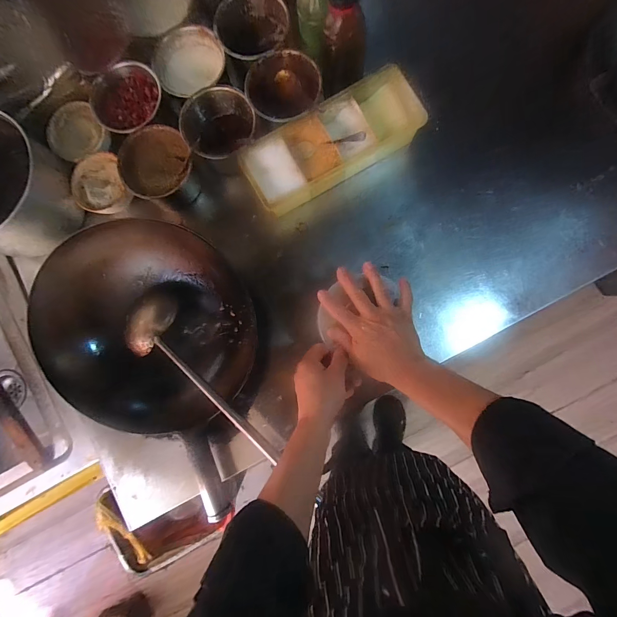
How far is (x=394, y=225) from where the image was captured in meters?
0.596

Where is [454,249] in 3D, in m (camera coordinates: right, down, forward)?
(0.265, -0.107, 0.589)

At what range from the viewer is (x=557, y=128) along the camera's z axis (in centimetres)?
63.2

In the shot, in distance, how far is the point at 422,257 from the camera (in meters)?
0.591

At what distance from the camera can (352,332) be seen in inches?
18.73

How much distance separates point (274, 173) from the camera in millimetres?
572

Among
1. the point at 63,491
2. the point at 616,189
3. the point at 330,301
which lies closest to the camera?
the point at 330,301

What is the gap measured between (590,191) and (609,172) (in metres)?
0.038

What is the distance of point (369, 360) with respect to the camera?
464 millimetres

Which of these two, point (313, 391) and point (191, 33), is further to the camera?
point (191, 33)

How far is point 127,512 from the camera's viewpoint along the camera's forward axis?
58.4 centimetres

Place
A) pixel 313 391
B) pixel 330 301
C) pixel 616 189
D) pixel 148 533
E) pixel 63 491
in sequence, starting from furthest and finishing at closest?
pixel 148 533 → pixel 63 491 → pixel 616 189 → pixel 330 301 → pixel 313 391

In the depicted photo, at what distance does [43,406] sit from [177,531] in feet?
2.202

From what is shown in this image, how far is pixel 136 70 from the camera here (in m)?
0.602

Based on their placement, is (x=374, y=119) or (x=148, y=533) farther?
(x=148, y=533)

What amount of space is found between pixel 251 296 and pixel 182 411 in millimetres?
236

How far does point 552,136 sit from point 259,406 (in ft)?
2.549

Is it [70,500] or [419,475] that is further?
[70,500]

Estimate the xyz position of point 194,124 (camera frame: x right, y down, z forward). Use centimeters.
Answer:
(-20.3, -32.6, 57.3)

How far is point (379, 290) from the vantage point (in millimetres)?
494

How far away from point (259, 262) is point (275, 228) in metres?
0.070

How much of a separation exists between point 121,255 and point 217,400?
0.306 metres

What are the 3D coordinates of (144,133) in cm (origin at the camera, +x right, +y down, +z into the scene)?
(-29.7, -31.7, 58.5)
